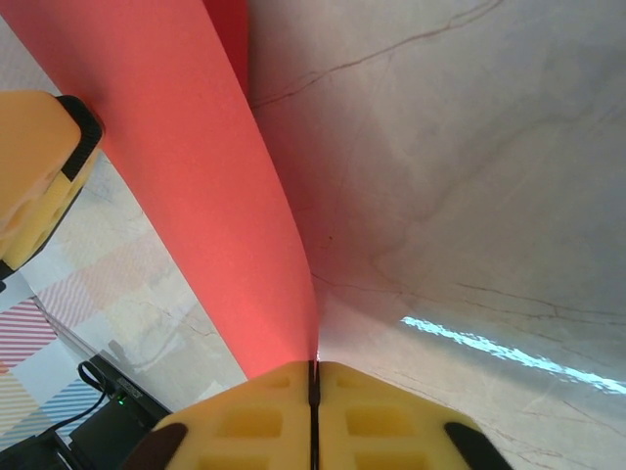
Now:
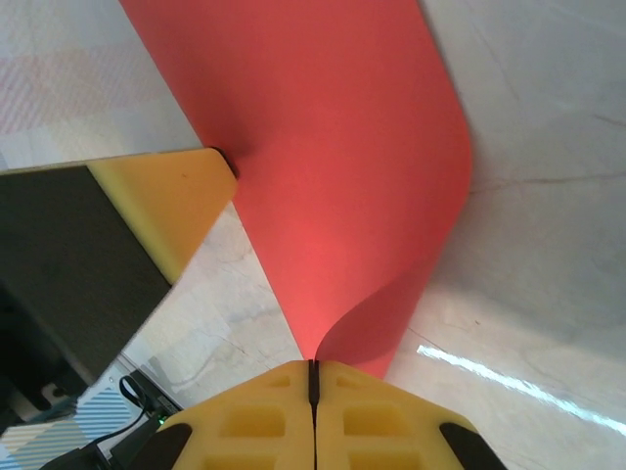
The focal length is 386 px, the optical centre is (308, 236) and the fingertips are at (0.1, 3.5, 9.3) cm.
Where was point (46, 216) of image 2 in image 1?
out of view
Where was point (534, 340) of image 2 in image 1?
[377, 245]
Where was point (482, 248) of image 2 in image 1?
[317, 156]
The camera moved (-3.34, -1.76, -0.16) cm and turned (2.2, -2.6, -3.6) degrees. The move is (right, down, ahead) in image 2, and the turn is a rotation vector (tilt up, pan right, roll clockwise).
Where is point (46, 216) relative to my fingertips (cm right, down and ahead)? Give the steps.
Same point in image 1: out of view, so can't triangulate
Depth ≈ 8.3 cm
Right of the camera = (x - centre x) × depth / focal length = (46 - 308) × 8.3 / 386 = -5.6 cm
Down from the camera = (y - centre y) × depth / focal length = (216 - 236) × 8.3 / 386 = -0.4 cm
Offset = (right, down, depth) - fingertips = (-5.6, -0.4, 8.3) - (0.1, 3.5, 9.3) = (-5.7, -3.9, -1.0) cm
Between the fingers? no
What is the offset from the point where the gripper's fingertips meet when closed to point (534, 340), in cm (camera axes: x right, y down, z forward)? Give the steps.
Same point in image 1: (377, 245)
Lens distortion: small
Without the rotation = (377, 245) rotated by (-2.2, 2.6, 3.6) degrees = (394, 265)
Shift in x = 394 - 534 = -140 px
Pixels from centre = 394 - 308 = 86 px
Depth = (focal length × move right - pixels from centre × move ahead) / shift = (386 × (-3.34) - 86 × (-0.16)) / (-140) = (-1289.24 - (-13.76)) / (-140) = -1275.48 / (-140) = 9.1 cm
Right of the camera = (x - centre x) × depth / focal length = (534 - 308) × 9.1 / 386 = 5.3 cm
Down from the camera = (y - centre y) × depth / focal length = (340 - 236) × 9.1 / 386 = 2.5 cm
Offset = (right, down, depth) - fingertips = (5.3, 2.5, 9.1) - (0.1, 3.5, 9.3) = (5.2, -1.0, -0.2) cm
Between the fingers? no
